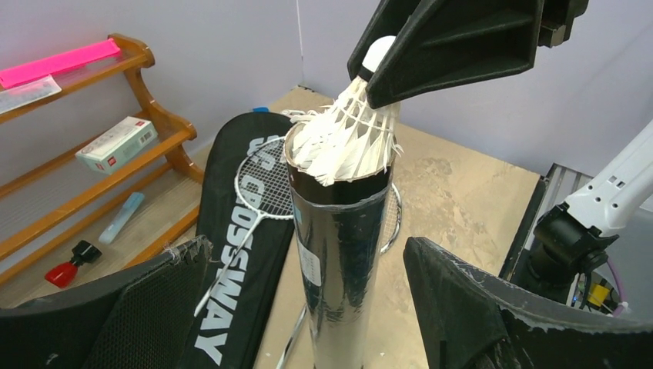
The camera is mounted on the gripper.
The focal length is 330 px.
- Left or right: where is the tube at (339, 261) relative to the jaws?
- Right, judging by the image.
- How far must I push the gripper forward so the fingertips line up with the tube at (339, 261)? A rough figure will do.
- 32mm from the fingertips.
